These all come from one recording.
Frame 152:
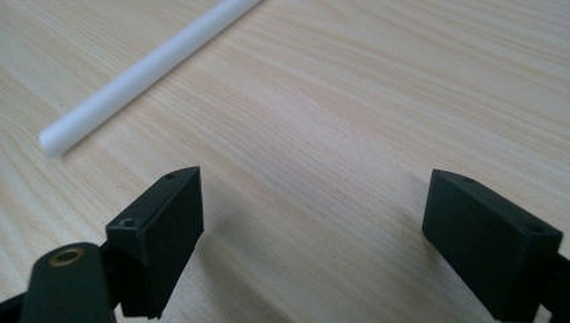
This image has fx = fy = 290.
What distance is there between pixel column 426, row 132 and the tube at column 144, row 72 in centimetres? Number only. 13.1
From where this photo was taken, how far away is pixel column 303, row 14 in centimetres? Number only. 16.6
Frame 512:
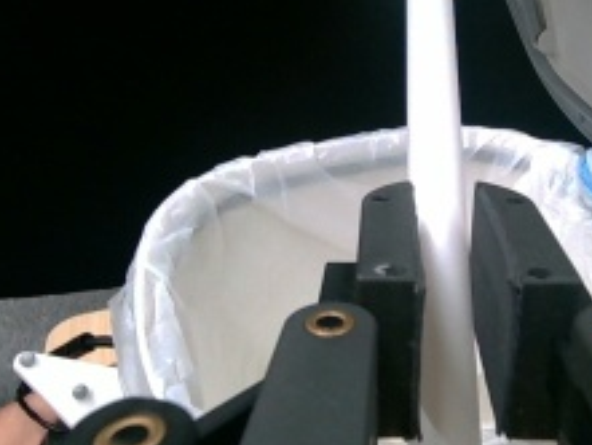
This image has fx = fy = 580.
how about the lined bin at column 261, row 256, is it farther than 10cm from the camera yes
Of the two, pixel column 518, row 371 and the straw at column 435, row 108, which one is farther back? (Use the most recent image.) straw at column 435, row 108
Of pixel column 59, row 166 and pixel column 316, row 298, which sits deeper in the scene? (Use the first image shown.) pixel column 59, row 166
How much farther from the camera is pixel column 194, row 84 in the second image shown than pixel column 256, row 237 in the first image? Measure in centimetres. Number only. 98.8
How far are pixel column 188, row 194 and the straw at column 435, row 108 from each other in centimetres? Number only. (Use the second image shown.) 17.0
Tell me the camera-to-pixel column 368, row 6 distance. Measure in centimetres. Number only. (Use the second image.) 104.1
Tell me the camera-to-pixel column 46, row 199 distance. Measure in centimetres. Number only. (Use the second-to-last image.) 11.3
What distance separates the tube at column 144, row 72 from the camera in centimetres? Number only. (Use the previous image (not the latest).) 13.7
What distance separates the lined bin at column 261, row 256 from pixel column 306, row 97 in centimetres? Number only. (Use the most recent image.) 86.5
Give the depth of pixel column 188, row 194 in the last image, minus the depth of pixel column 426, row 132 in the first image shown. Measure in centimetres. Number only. 14.0
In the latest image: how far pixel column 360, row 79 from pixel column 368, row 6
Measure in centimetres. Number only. 14.0
